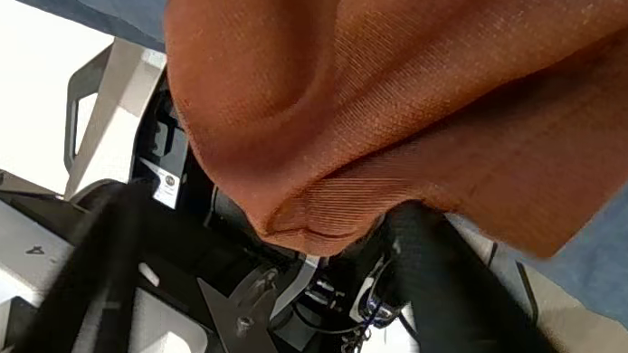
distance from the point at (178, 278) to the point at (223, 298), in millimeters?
approx. 33mm
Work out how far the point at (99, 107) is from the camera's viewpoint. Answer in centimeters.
approx. 76.1cm
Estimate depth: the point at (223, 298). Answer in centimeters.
approx. 38.0cm
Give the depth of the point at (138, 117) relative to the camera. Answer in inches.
approx. 29.0in
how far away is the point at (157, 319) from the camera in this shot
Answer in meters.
approx. 0.332m
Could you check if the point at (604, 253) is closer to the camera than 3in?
no
